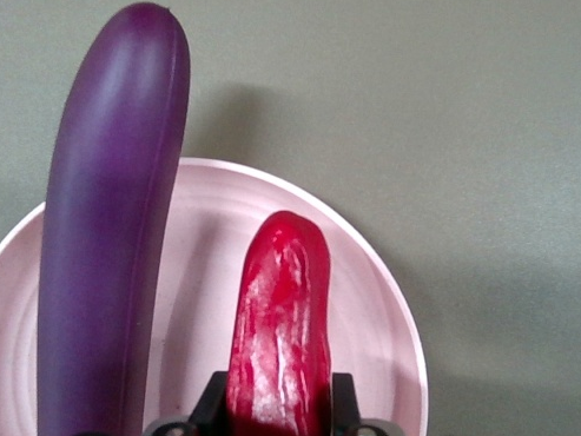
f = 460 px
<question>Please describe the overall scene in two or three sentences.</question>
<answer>A pale pink plate rests on a plain grey surface, with a long purple eggplant extending over its left side. A glossy red object resembling a chili pepper is at the bottom of the view, between the dark jaws of a gripper. The right side of the surface is empty.</answer>
<question>Of the two, the point at (157,369) and the point at (263,388), which is closest to the camera? Tell me briefly.</question>
<answer>Should be the point at (263,388).</answer>
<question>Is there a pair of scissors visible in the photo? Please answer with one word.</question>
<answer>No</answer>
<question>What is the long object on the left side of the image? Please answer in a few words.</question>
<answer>A purple eggplant</answer>
<question>From where this photo was taken, how far away is the red chili pepper at (279,345) (m)? Tell me briefly.</question>
<answer>0.134 m or so.</answer>
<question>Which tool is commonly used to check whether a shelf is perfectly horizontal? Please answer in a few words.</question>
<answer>A spirit level</answer>
<question>Estimate the distance from the camera to the point at (480,286). (in m) Tell me briefly.</question>
<answer>Depth: 0.202 m.</answer>
